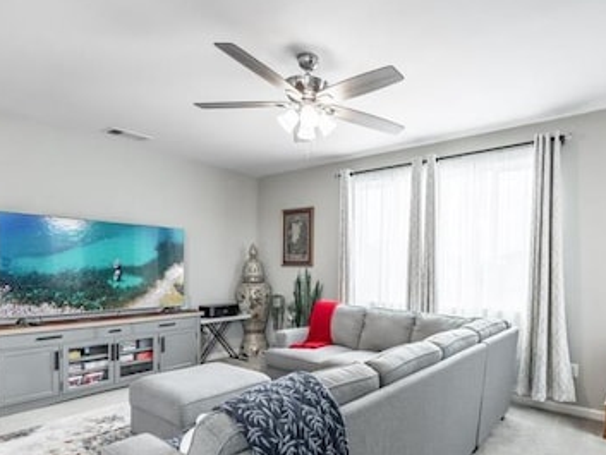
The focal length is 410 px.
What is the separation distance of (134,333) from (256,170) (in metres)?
2.64

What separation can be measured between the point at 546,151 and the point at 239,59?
2.67 meters

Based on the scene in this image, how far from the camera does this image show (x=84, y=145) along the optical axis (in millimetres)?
4766

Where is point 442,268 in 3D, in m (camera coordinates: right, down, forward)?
(1.46, 0.43, 3.96)

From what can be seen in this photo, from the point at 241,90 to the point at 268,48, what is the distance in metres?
0.73

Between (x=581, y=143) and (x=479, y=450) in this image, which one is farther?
(x=581, y=143)

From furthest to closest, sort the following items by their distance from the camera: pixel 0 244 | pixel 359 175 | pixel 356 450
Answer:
1. pixel 359 175
2. pixel 0 244
3. pixel 356 450

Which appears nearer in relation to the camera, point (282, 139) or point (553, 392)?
point (553, 392)

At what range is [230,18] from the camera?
7.95ft

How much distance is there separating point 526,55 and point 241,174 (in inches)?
168

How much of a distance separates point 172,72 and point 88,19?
2.06ft

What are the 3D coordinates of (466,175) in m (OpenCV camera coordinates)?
(1.66, -0.51, 3.89)

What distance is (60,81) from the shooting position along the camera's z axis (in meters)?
3.50

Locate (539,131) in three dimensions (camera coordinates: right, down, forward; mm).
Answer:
(2169, -871, 3441)

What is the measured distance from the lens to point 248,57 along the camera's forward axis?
2047mm

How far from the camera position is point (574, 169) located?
3.19 m

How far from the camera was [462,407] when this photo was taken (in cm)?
215

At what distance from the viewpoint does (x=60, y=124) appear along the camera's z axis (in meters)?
4.58

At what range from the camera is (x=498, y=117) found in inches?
136

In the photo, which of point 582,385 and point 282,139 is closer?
point 582,385

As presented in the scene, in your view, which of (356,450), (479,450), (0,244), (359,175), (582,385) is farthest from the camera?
(359,175)

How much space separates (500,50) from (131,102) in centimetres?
290

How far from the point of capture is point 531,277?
10.6 ft
